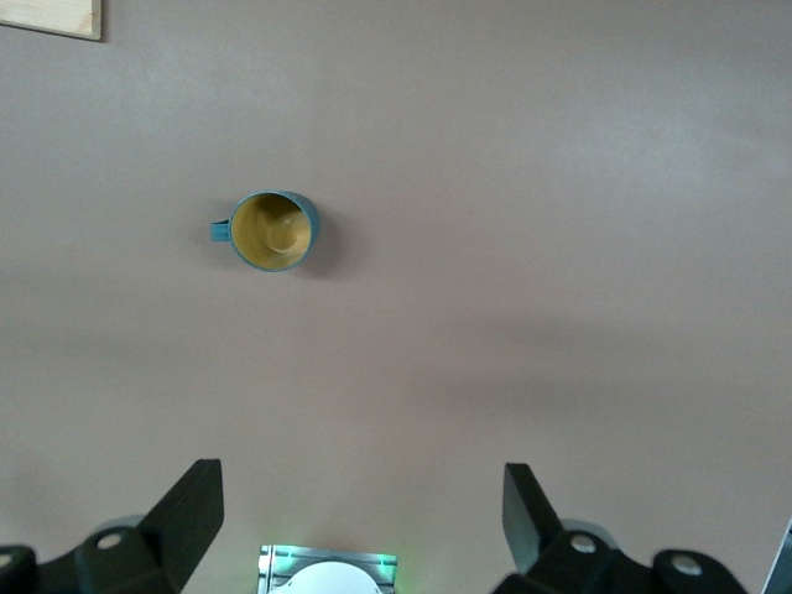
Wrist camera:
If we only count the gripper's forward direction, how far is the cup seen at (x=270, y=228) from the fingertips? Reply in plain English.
Measured along the approach axis, the fingertips are short of the cup seen at (x=270, y=228) by 16.3 in.
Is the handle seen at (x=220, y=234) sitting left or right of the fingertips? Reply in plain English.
With respect to the fingers, the handle seen at (x=220, y=234) is located on the left.
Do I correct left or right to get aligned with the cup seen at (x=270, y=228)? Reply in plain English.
Relative to the end effector, the cup seen at (x=270, y=228) falls on the left.
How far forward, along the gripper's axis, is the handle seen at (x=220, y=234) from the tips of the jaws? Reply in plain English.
Ignoring sideways offset, the handle seen at (x=220, y=234) is ahead of the fingertips along the tool axis by 13.4 in.
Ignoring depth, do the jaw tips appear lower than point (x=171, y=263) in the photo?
Yes.
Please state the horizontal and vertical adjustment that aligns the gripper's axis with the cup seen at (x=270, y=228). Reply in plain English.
Aligning the claw with the cup seen at (x=270, y=228) in the end effector's frame takes 5.4 in left and 3.8 in up.
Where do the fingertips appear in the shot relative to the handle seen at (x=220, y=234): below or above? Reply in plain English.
In the shot, the fingertips are below the handle seen at (x=220, y=234).
